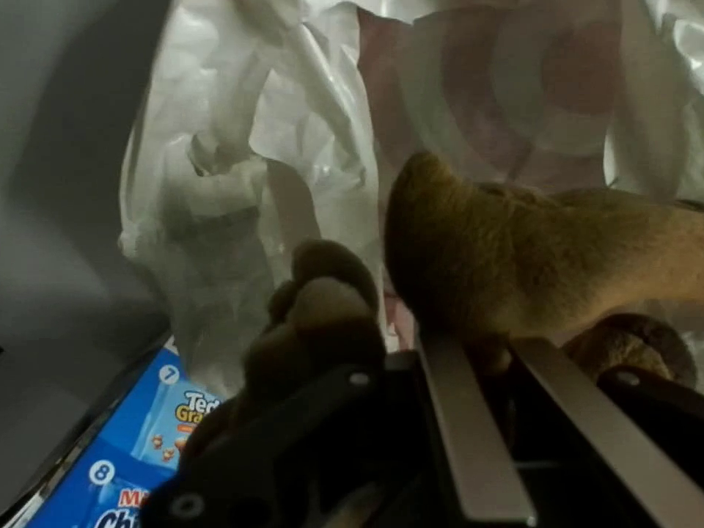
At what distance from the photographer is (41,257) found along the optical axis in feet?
1.562

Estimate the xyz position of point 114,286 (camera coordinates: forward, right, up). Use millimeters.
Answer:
(472, -207, -20)

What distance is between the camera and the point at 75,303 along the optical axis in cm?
50.9

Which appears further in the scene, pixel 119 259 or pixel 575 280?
pixel 119 259

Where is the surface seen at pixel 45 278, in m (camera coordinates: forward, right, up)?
(0.496, -0.281, -0.013)

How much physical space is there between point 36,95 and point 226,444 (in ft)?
1.136

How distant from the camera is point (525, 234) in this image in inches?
5.21

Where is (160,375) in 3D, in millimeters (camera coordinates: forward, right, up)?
(442, -156, -92)

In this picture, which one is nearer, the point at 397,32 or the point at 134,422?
the point at 397,32

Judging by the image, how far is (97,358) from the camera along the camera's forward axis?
1.868 ft

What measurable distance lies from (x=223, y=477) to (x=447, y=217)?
0.080m

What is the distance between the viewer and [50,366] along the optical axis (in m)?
0.619

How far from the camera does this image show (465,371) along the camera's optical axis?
11.5cm

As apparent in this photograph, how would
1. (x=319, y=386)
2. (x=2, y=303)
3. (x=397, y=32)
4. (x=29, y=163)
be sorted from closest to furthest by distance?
1. (x=319, y=386)
2. (x=397, y=32)
3. (x=29, y=163)
4. (x=2, y=303)

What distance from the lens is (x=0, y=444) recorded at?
1.115 meters

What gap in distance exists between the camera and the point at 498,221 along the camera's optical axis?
134 mm

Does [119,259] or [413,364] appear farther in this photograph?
[119,259]

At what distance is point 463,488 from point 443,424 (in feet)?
0.060

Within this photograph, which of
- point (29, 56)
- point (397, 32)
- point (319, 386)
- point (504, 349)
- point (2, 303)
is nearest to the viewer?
point (319, 386)

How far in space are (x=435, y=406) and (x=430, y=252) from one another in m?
0.045

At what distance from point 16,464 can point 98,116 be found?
104.9 cm

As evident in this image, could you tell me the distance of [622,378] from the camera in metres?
0.120

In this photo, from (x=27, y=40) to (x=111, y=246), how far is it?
162mm
